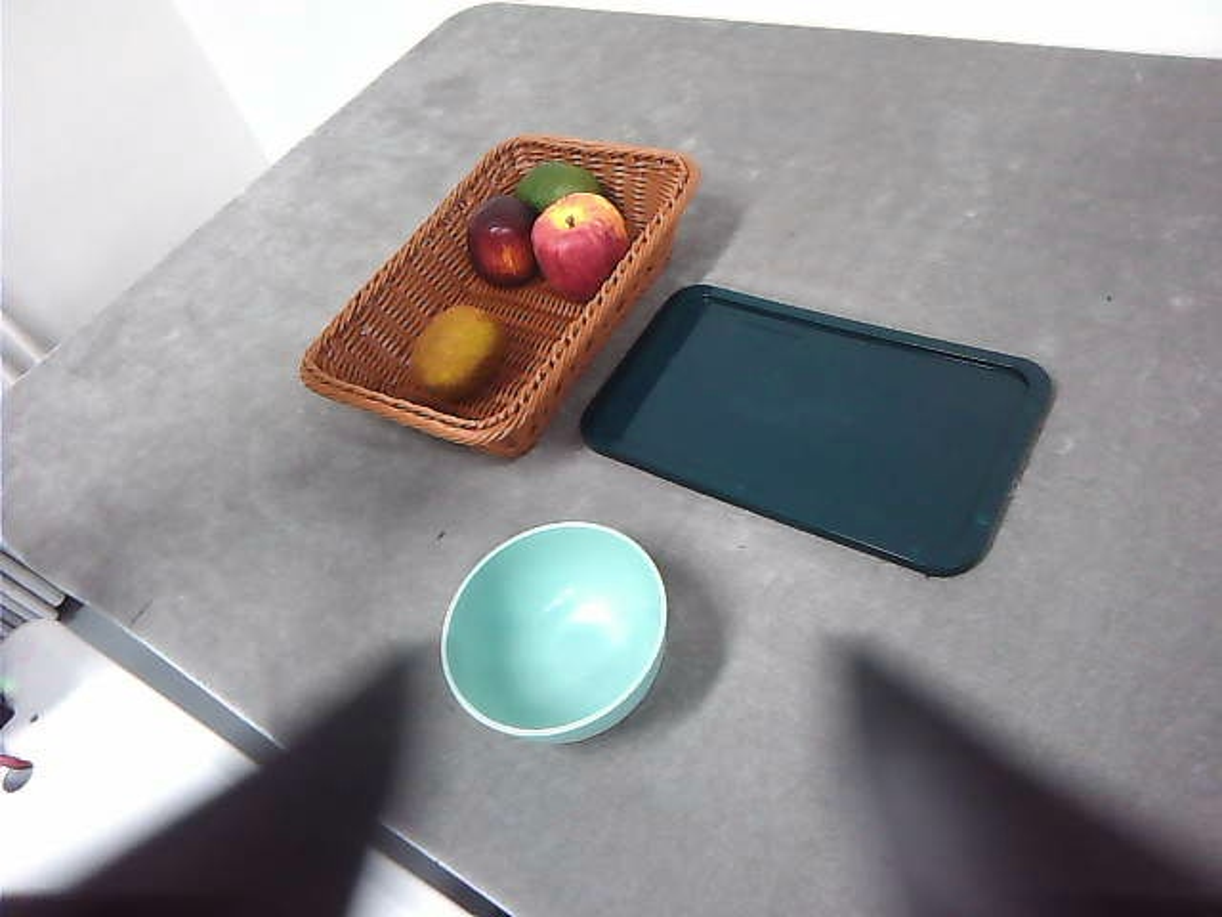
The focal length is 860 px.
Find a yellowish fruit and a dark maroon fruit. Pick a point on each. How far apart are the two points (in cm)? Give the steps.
Yellowish fruit: at (461, 348), depth ≈ 60.8 cm
Dark maroon fruit: at (501, 237), depth ≈ 64.6 cm
Offset across the image ≈ 9.1 cm
Depth offset = 64.6 − 60.8 = 3.8 cm
Total distance = √(offset across the image² + depth offset²) = √(9.1² + 3.8²) = 9.9 cm
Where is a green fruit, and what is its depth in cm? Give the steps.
Location: (556, 182)
Edge pixels: (516, 196), (591, 172)
Size in the image = √((591 − 516)² + (196 − 172)²) = 79 px
Physical size ≈ 6.1 cm
Depth = focal length × physical size ÷ size in the image = 860 × 6.1 ÷ 79 = 66.4 cm
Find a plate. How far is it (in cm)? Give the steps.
Location: (821, 423)
Edge pixels: (633, 345), (1016, 481)
Size in the image = √((1016 − 633)² + (481 − 345)²) = 406 px
Physical size ≈ 27.1 cm
Depth = focal length × physical size ÷ size in the image = 860 × 27.1 ÷ 406 = 57.4 cm
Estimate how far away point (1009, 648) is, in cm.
43.8
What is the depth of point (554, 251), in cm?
61.2
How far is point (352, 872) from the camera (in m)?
0.09
